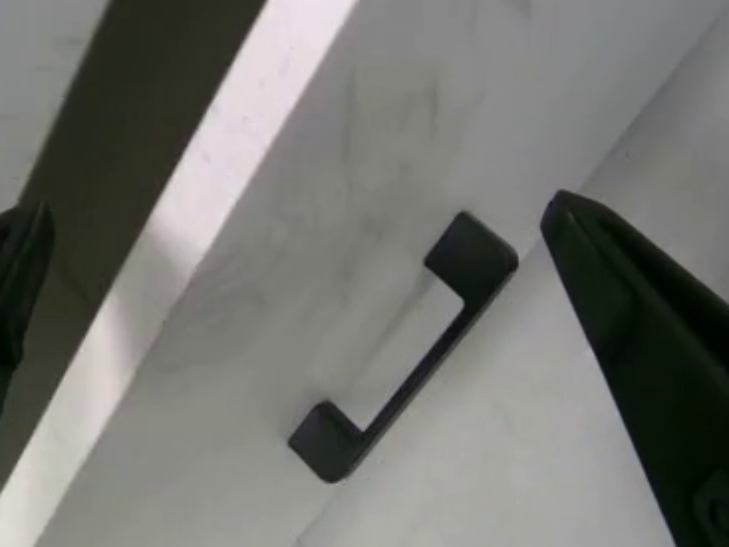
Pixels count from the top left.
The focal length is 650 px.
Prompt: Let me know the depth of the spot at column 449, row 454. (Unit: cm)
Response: 64.4

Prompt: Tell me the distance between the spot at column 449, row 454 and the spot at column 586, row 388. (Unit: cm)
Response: 13.9

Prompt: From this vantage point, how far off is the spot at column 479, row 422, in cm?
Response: 63.2

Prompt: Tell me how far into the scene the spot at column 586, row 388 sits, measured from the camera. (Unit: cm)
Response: 59.5

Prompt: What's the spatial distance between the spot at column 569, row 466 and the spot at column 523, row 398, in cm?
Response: 6.6

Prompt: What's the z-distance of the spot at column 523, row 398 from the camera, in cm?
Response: 61.5

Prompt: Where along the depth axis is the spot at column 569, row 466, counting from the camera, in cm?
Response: 59.9

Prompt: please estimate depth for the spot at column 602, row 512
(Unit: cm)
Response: 58.8

